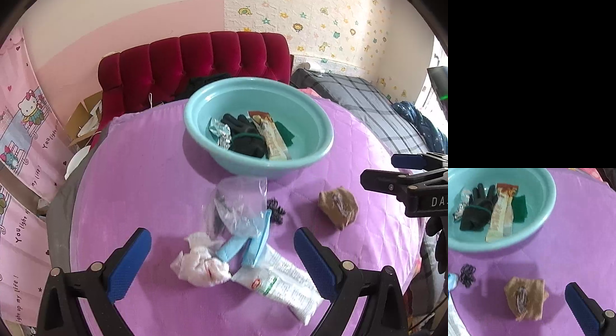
**distance from camera to the folded brown sock @ (526,297)?**
It's 22.0 cm away.

**If I'm looking through this camera, how far away is the dark glove @ (478,214)?**
It's about 26.8 cm away.

**How far are the purple cover @ (591,244) and the folded brown sock @ (526,297) from each other?**
That's roughly 18.3 cm.

**Depth comparison between the purple cover @ (591,244) and point (512,240): which is farther?**
the purple cover @ (591,244)

